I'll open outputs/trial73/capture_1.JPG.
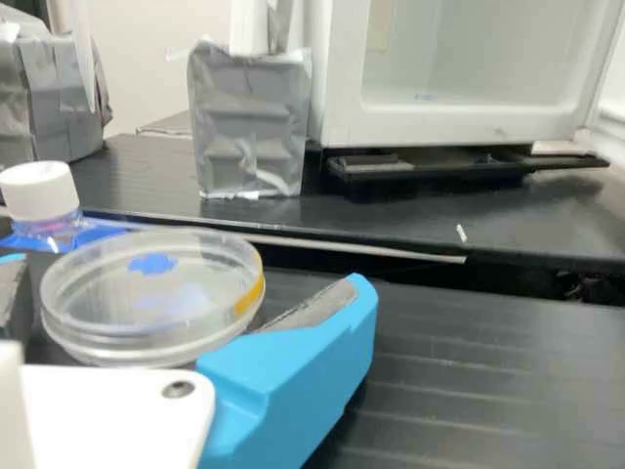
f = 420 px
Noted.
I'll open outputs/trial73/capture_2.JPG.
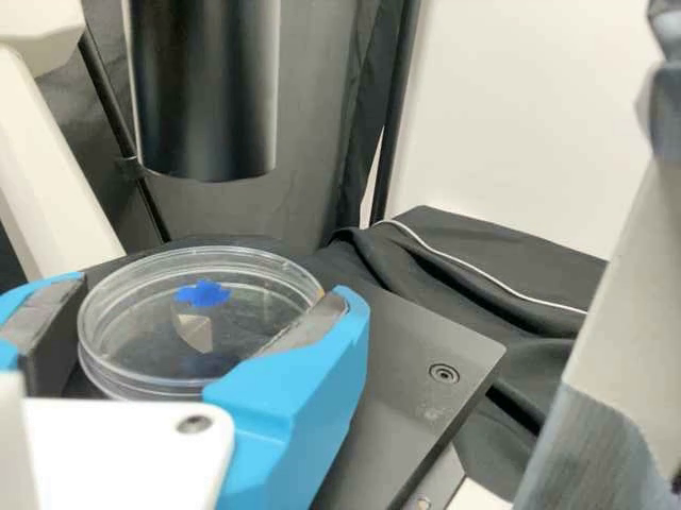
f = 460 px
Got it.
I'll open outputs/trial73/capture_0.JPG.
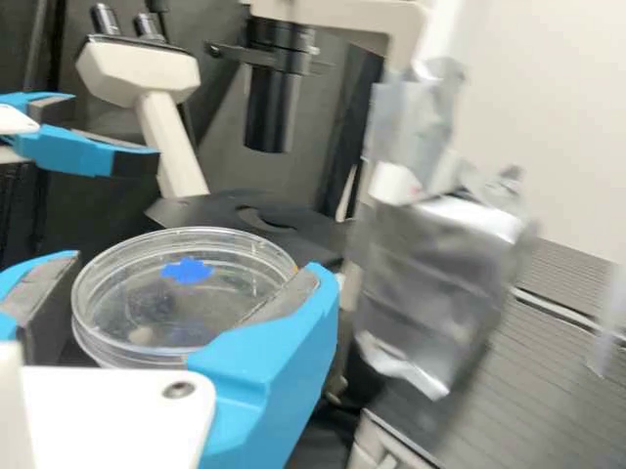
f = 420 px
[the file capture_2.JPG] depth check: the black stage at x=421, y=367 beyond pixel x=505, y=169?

no

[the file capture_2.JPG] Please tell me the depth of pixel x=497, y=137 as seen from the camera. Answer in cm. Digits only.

83.4

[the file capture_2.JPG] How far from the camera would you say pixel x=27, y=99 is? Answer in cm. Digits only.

25.6

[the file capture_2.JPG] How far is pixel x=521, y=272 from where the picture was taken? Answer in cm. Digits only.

65.2

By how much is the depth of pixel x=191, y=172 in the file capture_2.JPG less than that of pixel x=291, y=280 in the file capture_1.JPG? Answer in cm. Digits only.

10.0

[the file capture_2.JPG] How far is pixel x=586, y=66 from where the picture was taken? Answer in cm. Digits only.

72.7

